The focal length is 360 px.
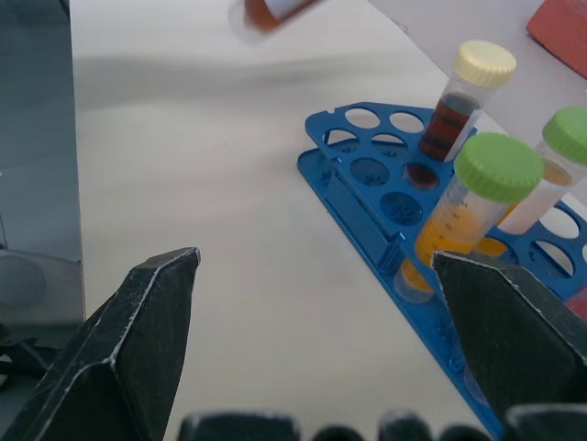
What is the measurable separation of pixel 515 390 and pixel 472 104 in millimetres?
198

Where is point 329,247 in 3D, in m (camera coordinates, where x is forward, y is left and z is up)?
(0.263, -0.030, -0.020)

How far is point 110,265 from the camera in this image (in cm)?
23.5

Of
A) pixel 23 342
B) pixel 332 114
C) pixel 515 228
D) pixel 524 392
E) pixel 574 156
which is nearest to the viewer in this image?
pixel 524 392

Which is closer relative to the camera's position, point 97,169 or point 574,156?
point 574,156

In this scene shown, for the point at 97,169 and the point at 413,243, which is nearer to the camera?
the point at 413,243

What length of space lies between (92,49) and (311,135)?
283 mm

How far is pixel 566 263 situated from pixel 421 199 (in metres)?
0.110

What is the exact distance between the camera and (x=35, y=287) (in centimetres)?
36.4

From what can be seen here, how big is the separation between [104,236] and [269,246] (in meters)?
0.113

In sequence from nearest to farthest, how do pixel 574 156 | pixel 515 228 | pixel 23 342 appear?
1. pixel 574 156
2. pixel 515 228
3. pixel 23 342

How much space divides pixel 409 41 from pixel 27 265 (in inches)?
20.16

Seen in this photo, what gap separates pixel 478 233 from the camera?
17.8 centimetres

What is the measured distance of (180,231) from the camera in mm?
256

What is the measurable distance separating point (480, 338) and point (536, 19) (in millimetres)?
583

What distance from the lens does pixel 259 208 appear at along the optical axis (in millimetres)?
276

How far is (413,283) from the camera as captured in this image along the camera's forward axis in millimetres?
224

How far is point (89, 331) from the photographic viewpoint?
6.1cm

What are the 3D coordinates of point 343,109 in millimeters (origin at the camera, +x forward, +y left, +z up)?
(285, -43, 87)

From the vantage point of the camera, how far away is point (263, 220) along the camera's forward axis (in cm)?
27.0

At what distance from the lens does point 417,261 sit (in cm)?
20.7

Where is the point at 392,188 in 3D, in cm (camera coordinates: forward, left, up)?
(23.9, -6.8, 2.1)

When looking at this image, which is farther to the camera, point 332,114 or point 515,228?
point 332,114
